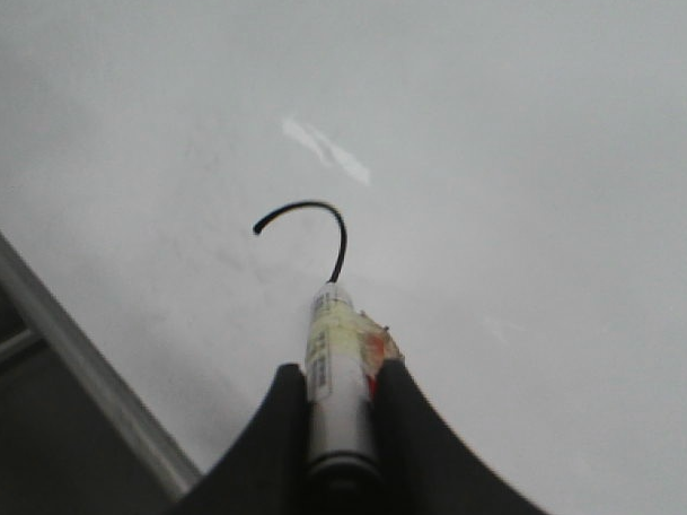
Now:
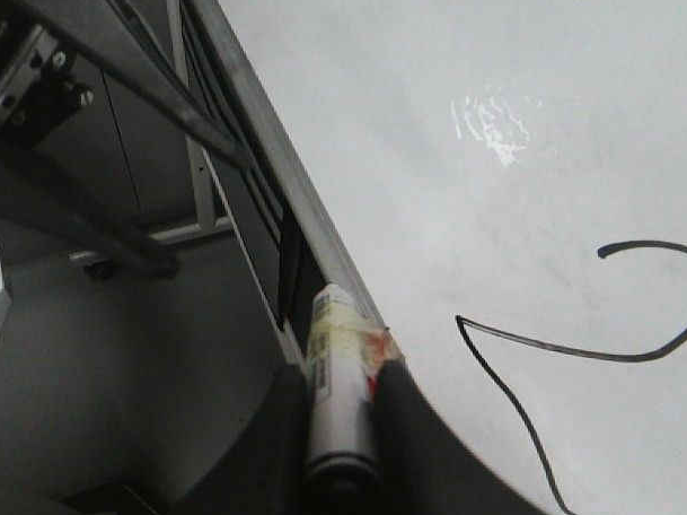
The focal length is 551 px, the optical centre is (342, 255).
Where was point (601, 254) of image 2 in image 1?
[258, 230]
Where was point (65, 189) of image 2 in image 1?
moved
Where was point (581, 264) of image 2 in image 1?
[246, 246]
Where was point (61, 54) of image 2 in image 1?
moved
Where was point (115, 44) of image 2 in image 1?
moved
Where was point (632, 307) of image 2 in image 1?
[292, 270]
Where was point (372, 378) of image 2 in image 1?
on the gripper
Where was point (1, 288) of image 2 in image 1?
out of view
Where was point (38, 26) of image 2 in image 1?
moved
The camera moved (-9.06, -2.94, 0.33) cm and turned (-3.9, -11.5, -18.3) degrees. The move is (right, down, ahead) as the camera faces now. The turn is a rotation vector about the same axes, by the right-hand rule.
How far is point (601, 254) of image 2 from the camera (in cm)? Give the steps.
Same point in image 1: (258, 230)
Lens distortion: small
With the camera's turn undone = (258, 230) rotated by (3.9, 11.5, 18.3) degrees = (385, 186)
Parallax in x = 385 − 601 = -216 px
Pixels from centre = 385 − 342 = 43 px
Depth = (focal length × move right − pixels from centre × move ahead) / parallax = (551 × (-9.06) − 43 × 0.33) / (-216) = (-4992.06 − 14.19) / (-216) = -5006.25 / (-216) = 23.2 cm
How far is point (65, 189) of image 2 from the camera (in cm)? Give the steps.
Same point in image 1: it moved, so can't triangulate
Estimated depth ≈ 15.9 cm
